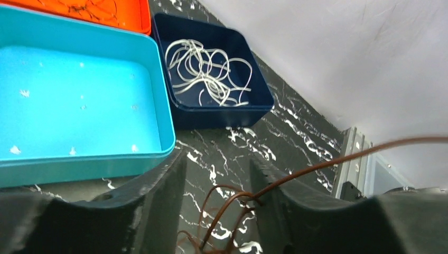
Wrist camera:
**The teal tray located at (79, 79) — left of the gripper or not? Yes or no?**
yes

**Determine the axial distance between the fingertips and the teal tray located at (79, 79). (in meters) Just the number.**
0.162

